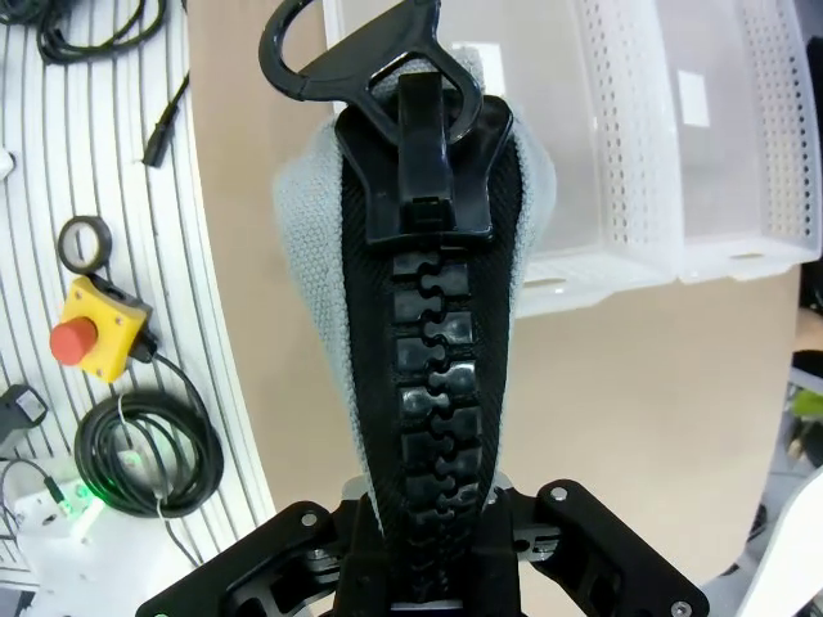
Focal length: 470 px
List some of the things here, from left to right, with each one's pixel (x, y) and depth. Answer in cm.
black tape roll: [67, 246], 36.7 cm
white power strip: [90, 558], 34.0 cm
black power connector: [156, 148], 36.9 cm
coiled black cable: [183, 490], 43.6 cm
white plastic basket: [588, 77], 31.1 cm
white plastic basket: [750, 156], 35.8 cm

